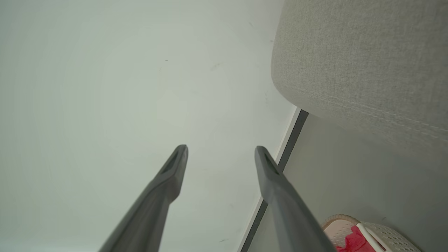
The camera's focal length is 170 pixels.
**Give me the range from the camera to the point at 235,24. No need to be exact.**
0.56 m

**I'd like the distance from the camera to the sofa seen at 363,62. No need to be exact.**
0.16 m

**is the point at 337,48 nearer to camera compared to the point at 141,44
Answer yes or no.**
yes

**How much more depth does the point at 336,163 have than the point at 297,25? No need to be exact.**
0.30 m

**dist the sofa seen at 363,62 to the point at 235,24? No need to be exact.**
0.51 m

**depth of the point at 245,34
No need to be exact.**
0.58 m

